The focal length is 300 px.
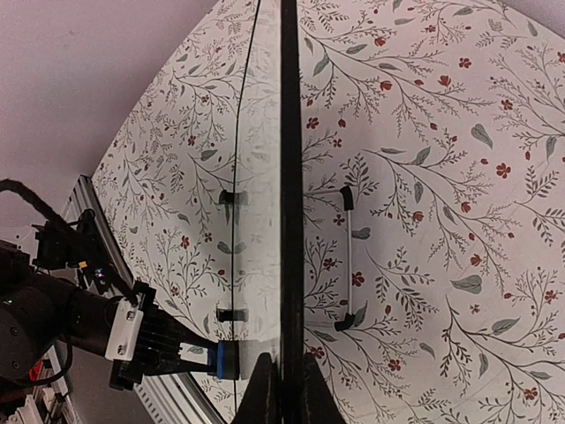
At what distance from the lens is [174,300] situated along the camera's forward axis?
42.1 centimetres

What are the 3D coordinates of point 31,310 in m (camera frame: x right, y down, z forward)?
(-0.184, 0.073, 0.157)

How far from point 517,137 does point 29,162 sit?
0.902 metres

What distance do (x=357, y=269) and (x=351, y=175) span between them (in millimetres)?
106

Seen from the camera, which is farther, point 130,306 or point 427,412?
point 427,412

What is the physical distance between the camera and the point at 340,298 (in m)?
0.317

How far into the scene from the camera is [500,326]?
234 millimetres

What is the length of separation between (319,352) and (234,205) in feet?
0.696

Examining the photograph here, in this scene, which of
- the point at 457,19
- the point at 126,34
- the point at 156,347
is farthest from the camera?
the point at 126,34

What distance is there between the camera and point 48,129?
51.7 cm

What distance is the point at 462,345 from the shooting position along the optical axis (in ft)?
0.816

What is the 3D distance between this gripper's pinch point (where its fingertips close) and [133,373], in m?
0.188

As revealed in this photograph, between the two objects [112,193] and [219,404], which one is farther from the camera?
[112,193]

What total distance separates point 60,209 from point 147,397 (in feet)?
1.838

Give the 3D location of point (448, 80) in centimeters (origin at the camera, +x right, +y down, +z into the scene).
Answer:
(19.5, -15.5, 29.9)

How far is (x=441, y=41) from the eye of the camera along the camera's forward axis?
308mm

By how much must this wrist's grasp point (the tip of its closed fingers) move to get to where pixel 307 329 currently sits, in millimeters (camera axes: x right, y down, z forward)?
(25, 83, 233)

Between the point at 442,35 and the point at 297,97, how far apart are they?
0.358 meters

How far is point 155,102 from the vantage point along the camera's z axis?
1.754ft

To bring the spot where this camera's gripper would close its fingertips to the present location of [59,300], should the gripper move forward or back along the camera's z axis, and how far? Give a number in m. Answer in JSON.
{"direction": "forward", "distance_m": 0.110}

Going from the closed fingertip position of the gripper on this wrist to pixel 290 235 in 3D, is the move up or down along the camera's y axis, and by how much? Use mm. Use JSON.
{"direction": "up", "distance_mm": 46}

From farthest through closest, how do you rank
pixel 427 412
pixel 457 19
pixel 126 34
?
pixel 126 34, pixel 457 19, pixel 427 412

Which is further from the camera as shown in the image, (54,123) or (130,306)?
(54,123)

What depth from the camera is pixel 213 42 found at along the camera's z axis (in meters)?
0.494

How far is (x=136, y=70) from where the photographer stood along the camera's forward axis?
0.565 meters

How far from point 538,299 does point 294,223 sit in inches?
12.00

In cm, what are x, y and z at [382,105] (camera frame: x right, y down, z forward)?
(11.8, -12.6, 33.2)
